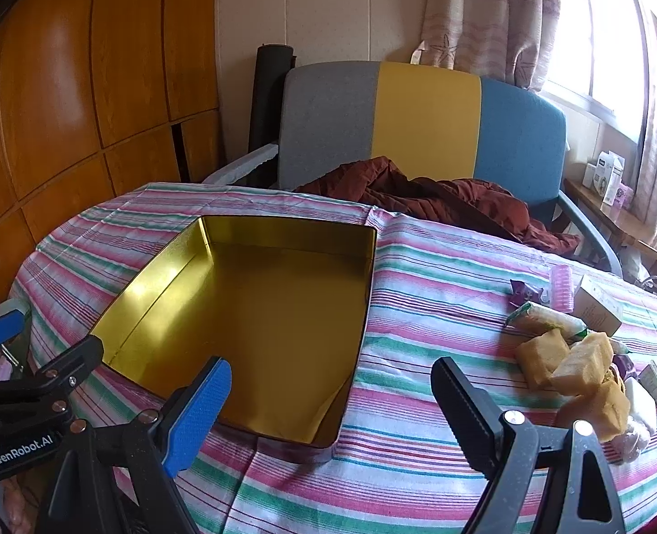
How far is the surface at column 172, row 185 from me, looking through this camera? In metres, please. 0.683
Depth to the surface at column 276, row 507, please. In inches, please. 5.9
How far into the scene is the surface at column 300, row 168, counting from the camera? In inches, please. 41.9
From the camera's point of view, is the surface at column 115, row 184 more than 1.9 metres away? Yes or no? No.
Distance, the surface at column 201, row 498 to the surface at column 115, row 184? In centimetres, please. 109.9
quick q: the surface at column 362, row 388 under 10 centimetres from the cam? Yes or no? No.
